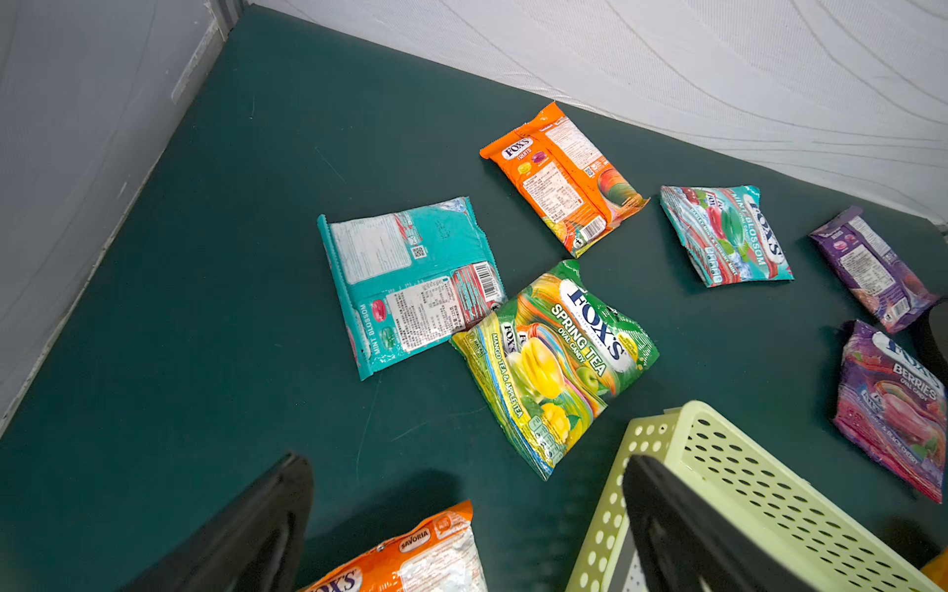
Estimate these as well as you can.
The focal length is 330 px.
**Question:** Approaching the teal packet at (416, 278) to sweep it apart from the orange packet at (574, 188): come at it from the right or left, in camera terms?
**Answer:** right

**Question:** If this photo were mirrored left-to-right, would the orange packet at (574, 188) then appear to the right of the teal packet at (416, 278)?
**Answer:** no

